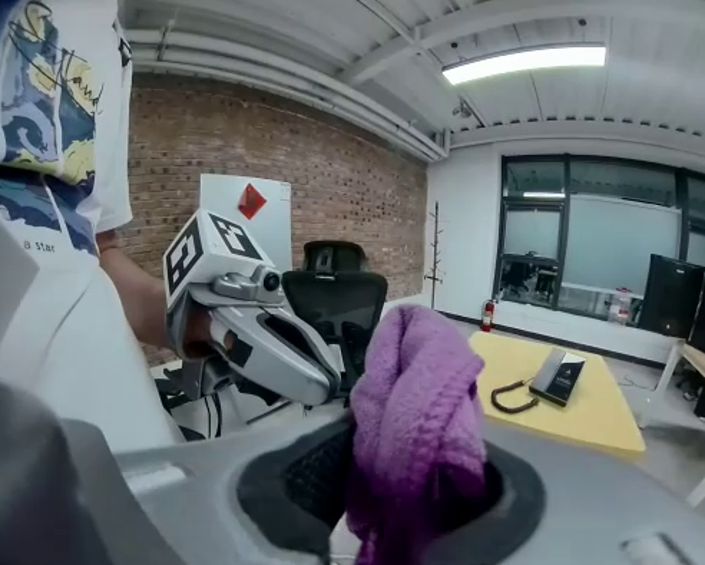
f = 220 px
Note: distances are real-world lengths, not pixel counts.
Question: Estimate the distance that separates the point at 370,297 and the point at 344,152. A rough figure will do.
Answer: Approximately 183cm.

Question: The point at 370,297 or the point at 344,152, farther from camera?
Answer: The point at 344,152.

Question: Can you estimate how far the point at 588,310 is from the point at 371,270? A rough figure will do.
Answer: Approximately 284cm.

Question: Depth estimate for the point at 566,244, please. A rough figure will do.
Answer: Approximately 193cm.

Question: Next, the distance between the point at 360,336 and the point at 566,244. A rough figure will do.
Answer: Approximately 285cm.

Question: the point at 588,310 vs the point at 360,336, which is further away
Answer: The point at 588,310.

